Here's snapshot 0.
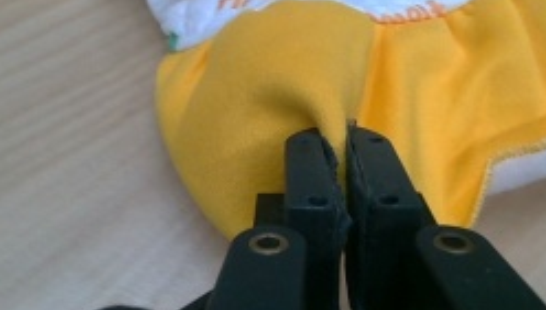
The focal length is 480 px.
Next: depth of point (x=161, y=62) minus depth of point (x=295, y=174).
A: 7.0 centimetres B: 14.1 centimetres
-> A: 7.0 centimetres
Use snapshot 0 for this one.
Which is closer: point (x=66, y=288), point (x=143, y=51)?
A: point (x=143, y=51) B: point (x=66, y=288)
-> B: point (x=66, y=288)
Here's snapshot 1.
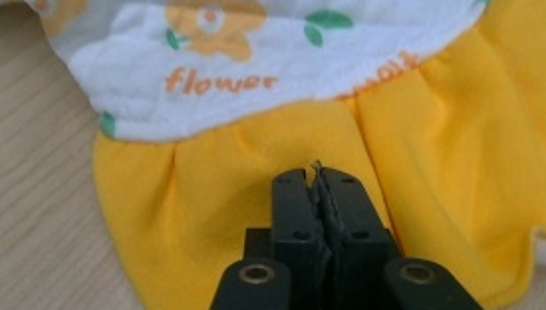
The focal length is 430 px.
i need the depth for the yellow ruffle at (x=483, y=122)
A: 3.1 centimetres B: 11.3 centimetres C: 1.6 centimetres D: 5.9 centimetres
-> B: 11.3 centimetres
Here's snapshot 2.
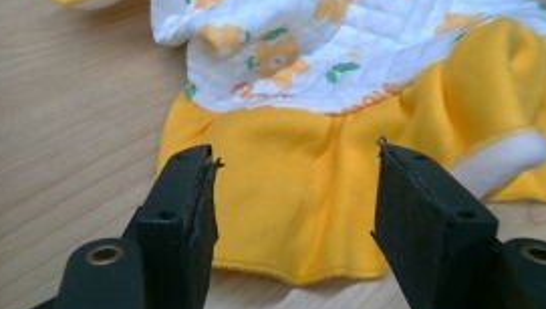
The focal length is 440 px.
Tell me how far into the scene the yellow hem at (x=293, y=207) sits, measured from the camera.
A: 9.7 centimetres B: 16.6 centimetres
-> B: 16.6 centimetres
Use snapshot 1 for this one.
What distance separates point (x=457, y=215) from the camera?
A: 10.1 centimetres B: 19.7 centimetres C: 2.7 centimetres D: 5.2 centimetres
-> A: 10.1 centimetres
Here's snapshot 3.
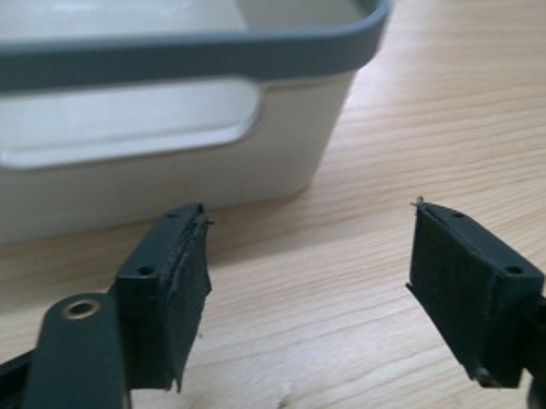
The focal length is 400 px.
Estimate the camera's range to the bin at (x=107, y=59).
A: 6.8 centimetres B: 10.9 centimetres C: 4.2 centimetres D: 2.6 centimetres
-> B: 10.9 centimetres
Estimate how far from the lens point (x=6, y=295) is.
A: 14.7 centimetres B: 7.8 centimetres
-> A: 14.7 centimetres
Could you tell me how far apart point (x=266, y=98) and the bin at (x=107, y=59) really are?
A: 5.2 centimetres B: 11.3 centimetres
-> A: 5.2 centimetres
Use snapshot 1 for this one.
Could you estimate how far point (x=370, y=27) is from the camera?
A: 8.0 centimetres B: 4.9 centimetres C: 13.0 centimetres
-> C: 13.0 centimetres
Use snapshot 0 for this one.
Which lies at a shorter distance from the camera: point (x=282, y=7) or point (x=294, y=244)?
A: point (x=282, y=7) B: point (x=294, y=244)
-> B: point (x=294, y=244)
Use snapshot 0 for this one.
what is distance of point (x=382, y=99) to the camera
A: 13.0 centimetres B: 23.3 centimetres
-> A: 13.0 centimetres
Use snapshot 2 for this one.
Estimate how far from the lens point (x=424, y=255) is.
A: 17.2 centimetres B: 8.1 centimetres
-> B: 8.1 centimetres
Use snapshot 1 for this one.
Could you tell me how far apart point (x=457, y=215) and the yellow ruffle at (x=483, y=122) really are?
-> 2.8 centimetres
